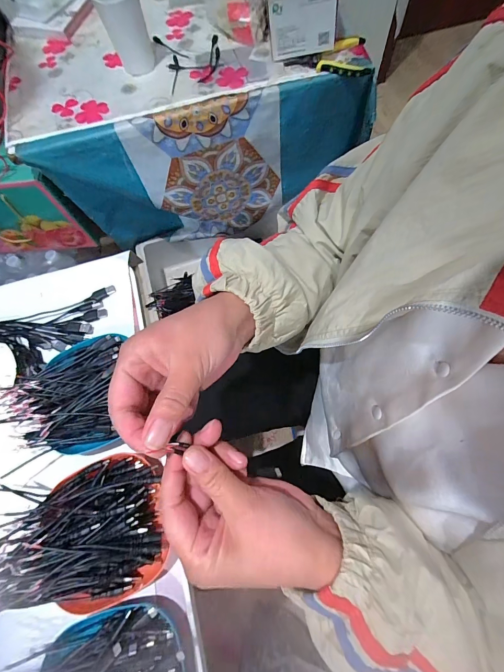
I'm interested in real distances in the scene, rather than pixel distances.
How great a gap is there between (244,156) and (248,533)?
0.74 metres

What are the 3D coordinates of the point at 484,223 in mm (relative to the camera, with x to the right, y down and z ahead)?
(137, -67, 181)

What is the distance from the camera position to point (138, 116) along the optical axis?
59.2 centimetres

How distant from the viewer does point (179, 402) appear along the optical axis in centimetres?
21.0

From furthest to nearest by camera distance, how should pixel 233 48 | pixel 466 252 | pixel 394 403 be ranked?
pixel 233 48 → pixel 394 403 → pixel 466 252

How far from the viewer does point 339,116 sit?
0.67 m

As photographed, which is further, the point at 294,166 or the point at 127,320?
the point at 294,166

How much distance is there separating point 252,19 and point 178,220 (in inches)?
18.69

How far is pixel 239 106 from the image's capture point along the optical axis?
0.60 m

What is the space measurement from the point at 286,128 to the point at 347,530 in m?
0.74

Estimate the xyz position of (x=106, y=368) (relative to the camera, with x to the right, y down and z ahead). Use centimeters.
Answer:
(-18.6, 4.1, 41.8)

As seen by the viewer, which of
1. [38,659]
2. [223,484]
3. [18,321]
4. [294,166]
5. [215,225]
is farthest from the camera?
[215,225]

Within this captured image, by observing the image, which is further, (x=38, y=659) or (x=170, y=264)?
(x=170, y=264)

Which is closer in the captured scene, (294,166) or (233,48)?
(233,48)

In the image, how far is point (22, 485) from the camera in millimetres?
419

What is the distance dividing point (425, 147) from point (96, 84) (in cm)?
69.6

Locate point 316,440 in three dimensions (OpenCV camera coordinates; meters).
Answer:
(0.090, 0.143, 0.448)

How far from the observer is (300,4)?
1.713 feet

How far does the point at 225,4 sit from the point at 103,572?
3.102 feet

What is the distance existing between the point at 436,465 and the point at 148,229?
0.88 m

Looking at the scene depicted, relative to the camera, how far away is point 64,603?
34.3 centimetres

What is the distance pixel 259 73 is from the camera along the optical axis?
60.5 cm

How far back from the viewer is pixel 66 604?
34.3 centimetres
